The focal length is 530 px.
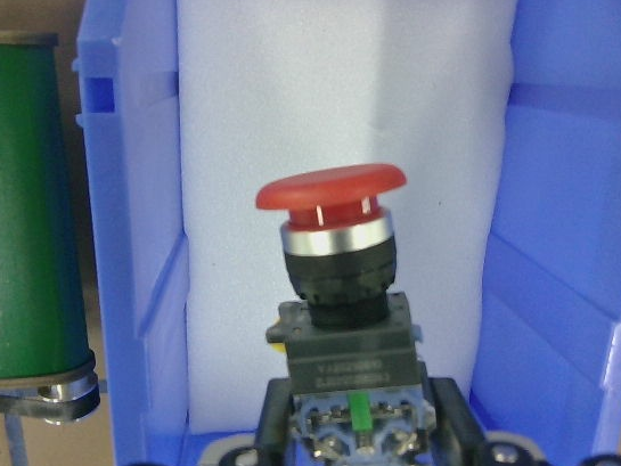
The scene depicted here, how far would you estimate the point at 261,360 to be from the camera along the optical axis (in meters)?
0.31

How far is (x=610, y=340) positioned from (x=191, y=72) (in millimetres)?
222

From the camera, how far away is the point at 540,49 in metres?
0.25

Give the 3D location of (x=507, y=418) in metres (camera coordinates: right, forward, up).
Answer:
(0.110, 0.296, -0.104)

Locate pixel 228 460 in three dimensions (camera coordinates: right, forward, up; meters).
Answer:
(-0.017, 0.113, -0.048)

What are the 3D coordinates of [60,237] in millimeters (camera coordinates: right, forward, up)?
(-114, 244, -2)

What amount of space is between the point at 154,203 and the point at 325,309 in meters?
0.10

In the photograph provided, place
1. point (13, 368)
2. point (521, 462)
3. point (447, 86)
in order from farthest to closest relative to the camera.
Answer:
1. point (447, 86)
2. point (13, 368)
3. point (521, 462)

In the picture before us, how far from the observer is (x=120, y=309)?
0.18 m

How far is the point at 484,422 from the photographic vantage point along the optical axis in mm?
319

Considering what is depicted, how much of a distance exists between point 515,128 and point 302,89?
115 millimetres

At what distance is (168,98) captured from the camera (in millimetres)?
230

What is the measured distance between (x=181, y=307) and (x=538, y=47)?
0.22m

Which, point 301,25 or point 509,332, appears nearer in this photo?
point 301,25

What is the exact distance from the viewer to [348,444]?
13.8 centimetres

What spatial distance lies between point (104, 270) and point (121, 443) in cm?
6.7

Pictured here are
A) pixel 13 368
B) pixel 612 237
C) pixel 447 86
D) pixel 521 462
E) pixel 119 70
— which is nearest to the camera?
pixel 521 462

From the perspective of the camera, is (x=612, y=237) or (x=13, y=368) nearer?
(x=612, y=237)

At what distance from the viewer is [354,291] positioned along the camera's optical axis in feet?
0.43

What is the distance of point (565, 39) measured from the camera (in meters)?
0.23

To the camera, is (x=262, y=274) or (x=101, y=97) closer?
(x=101, y=97)

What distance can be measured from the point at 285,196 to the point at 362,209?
0.064ft

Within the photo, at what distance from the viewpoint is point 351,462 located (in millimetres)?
140
